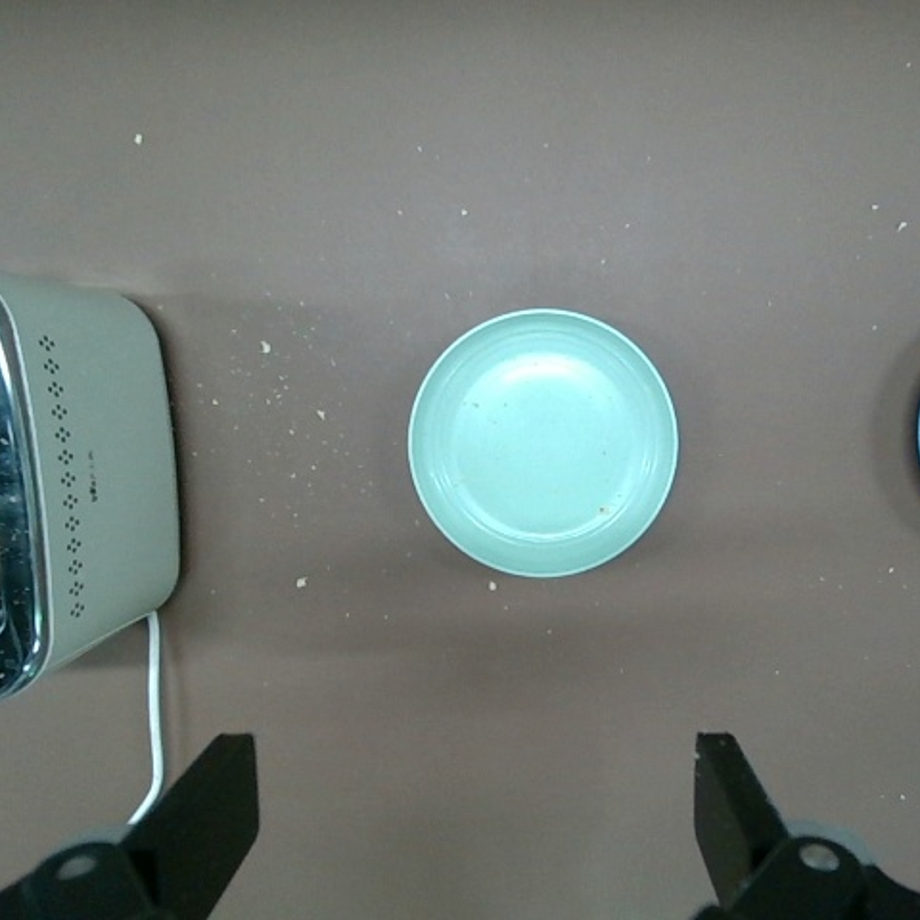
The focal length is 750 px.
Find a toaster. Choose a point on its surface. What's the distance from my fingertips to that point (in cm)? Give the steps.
Where the fingertips would meet: pixel (478, 749), depth ≈ 16.4 cm
Toaster: pixel (48, 365), depth ≈ 42.2 cm
Forward = object depth − fingertip depth = 42.2 − 16.4 = 25.8 cm
Right of the fingertips ≈ -26.3 cm
Down from the fingertips ≈ -12.1 cm
Straight-line distance = √(forward² + right² + down²) = √(25.8² + (-26.3)² + (-12.1)²) = 38.8 cm
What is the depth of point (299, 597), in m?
0.589
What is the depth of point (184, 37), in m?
0.538
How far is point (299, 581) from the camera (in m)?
0.588
